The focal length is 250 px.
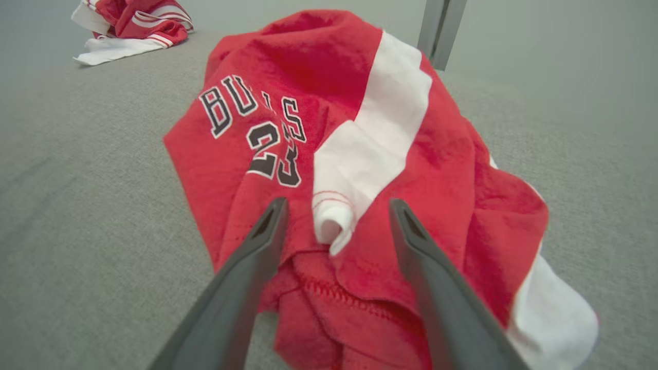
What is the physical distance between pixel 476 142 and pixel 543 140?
12.0 cm

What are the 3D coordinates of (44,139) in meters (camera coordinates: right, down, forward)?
(-0.270, -0.043, 0.227)

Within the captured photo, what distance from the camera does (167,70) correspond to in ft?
1.019

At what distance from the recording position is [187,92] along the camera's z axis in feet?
0.881

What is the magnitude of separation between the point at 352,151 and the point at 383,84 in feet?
0.150

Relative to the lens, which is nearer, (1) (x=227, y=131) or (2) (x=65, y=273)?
(1) (x=227, y=131)

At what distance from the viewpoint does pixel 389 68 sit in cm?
13.2

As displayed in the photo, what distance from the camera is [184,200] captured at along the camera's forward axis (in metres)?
0.172

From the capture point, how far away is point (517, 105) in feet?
0.835

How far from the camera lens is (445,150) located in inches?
5.34

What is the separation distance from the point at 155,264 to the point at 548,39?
708 mm

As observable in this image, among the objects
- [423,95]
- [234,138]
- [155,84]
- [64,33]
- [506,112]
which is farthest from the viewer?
[64,33]

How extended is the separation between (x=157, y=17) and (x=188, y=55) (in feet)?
0.388

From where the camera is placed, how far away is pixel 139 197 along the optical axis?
17.6cm

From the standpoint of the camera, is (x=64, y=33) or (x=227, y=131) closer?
(x=227, y=131)

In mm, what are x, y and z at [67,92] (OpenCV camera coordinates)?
(-310, -109, 286)

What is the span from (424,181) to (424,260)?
2.49 inches

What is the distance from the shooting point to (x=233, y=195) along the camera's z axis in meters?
0.106

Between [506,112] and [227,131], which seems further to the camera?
[506,112]

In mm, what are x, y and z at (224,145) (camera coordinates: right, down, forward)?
(-45, -17, 110)

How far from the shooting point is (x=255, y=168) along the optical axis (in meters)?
0.105

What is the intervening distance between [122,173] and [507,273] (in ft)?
0.829

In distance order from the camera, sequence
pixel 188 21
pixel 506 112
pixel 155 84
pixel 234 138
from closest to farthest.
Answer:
pixel 234 138
pixel 506 112
pixel 155 84
pixel 188 21
